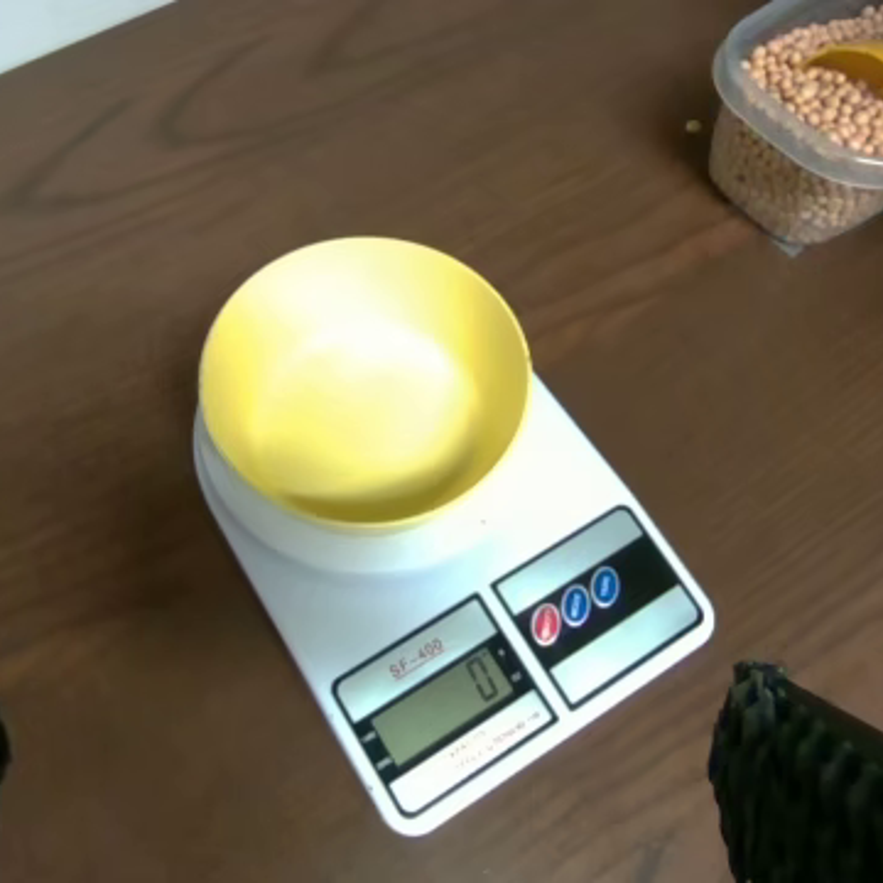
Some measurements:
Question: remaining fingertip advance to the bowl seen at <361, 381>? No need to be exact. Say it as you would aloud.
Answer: nine inches

